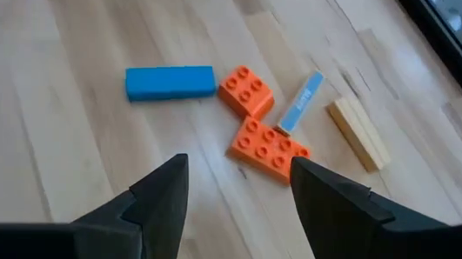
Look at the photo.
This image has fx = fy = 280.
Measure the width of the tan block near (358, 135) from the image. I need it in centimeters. 2.9 centimetres
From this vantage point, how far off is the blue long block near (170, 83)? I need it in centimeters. 23.8 centimetres
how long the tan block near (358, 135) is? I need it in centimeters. 7.4 centimetres
